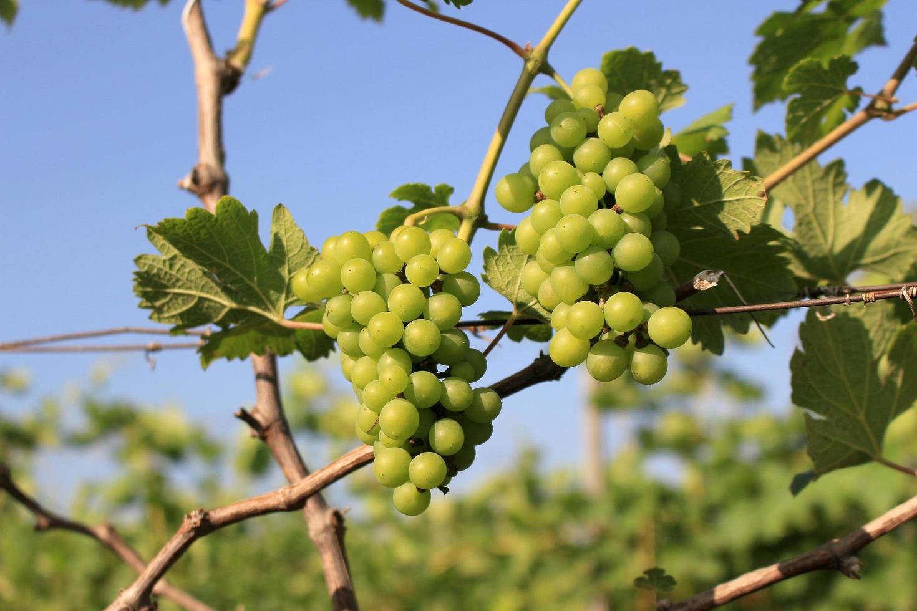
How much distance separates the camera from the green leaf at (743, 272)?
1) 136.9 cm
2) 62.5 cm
2
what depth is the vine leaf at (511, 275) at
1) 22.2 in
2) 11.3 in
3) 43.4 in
1
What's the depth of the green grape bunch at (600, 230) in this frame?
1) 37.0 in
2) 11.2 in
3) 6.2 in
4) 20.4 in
4
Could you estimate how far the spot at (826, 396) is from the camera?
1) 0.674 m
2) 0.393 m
1
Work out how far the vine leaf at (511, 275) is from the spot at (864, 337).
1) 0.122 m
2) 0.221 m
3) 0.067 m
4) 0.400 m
2
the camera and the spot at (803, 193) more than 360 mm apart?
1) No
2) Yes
2
